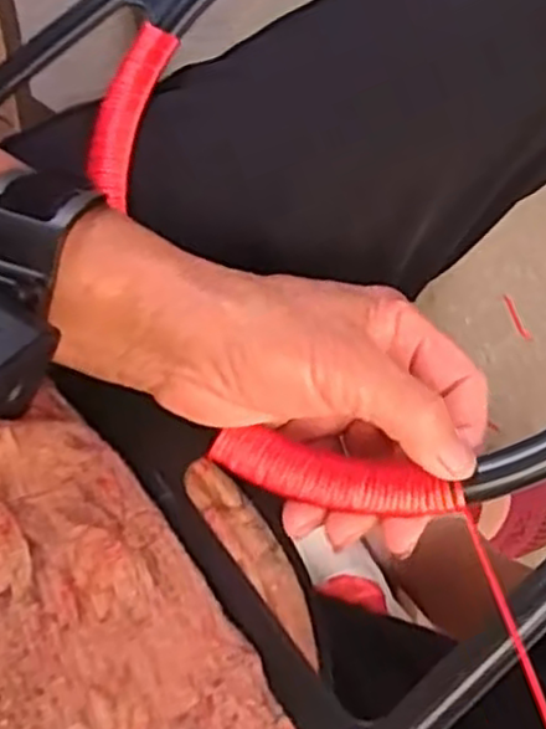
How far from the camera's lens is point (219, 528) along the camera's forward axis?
0.34 m

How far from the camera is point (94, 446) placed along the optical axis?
315 mm

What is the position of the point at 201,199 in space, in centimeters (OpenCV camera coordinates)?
(-2.9, -7.4, 35.9)

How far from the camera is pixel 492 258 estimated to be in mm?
872

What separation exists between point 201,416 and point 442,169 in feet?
0.48

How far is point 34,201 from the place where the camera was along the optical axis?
0.991 ft

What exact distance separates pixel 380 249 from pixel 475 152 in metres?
0.06

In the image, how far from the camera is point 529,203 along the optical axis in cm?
84.6

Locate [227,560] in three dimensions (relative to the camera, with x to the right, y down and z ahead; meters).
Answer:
(-0.013, 0.069, 0.334)

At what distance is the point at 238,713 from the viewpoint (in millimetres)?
295

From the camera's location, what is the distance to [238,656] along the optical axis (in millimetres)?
309

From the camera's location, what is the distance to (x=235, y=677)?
0.994ft

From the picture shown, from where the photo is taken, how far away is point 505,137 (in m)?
0.35

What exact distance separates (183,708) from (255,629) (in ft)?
0.14

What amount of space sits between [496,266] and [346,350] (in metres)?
0.63

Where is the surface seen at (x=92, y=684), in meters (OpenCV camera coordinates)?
(-0.046, 0.084, 0.261)
